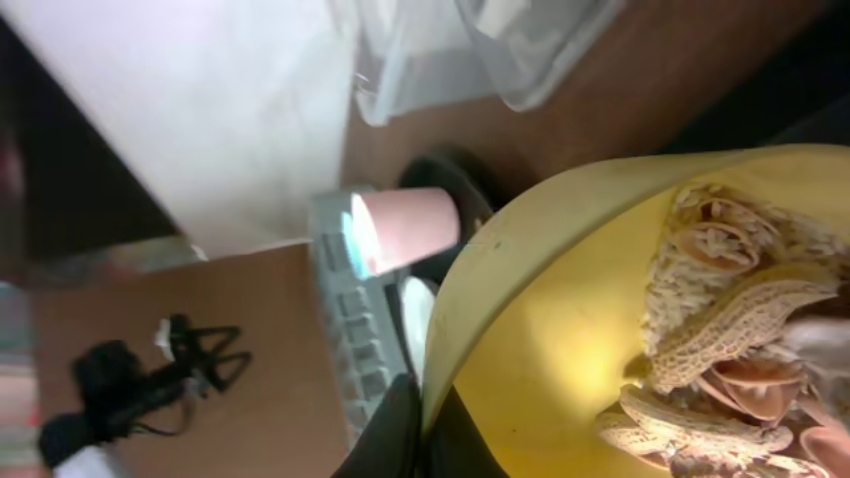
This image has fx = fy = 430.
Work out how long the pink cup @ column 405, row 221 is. 97 mm
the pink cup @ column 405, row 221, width 66 mm
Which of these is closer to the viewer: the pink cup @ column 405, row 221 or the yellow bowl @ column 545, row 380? the yellow bowl
